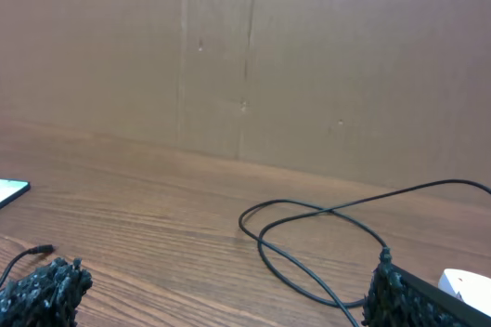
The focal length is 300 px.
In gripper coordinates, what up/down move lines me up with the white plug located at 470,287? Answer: Down 18.1 centimeters.
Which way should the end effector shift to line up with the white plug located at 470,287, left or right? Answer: Right.
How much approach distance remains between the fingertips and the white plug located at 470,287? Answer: 16.8 centimeters.
